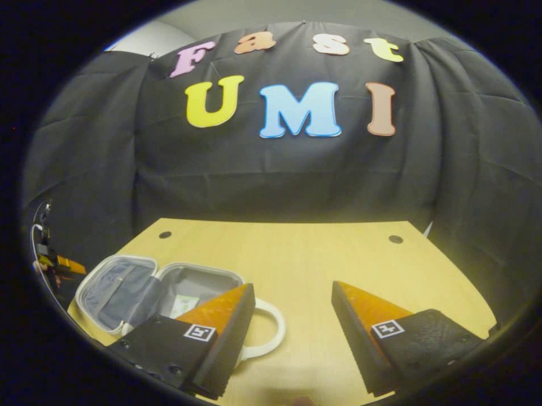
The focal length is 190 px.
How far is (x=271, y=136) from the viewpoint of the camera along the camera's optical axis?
701mm

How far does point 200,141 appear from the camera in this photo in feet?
2.477

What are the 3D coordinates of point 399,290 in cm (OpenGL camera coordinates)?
(30.9, -24.7, -30.2)

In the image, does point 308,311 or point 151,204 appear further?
point 151,204

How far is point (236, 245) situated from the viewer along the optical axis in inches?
21.40

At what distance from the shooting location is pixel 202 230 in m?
0.630

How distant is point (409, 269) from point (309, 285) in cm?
30.1

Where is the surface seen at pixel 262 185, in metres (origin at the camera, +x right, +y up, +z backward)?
(-0.036, 0.088, -0.778)

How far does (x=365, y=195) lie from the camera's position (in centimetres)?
71.5

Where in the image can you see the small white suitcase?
(155, 288)

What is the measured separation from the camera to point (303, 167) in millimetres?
723

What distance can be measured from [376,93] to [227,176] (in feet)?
2.638

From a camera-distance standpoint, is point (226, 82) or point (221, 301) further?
point (226, 82)

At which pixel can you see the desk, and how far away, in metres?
[324, 260], 0.460 metres

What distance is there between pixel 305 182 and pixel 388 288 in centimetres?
55.8

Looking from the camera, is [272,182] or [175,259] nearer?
[175,259]

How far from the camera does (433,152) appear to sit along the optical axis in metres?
0.545

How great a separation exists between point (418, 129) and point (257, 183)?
32.22 inches

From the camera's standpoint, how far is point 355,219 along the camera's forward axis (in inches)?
29.95
